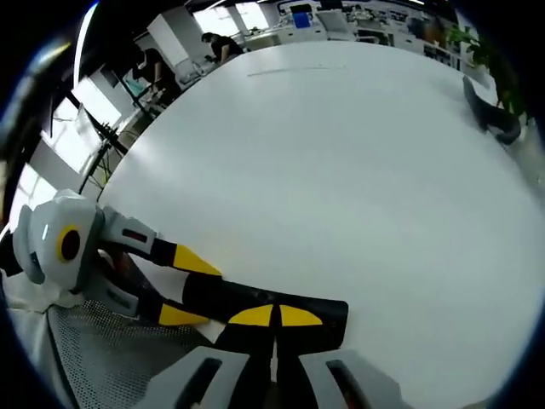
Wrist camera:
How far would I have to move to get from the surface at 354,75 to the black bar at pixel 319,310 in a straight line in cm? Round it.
44 cm.

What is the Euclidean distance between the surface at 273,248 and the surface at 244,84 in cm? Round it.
47 cm.

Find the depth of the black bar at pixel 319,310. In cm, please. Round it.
11 cm.

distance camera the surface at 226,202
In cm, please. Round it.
21 cm.

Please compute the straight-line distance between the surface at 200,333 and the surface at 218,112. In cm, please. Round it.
41 cm.

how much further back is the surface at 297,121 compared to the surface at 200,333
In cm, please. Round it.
10 cm.

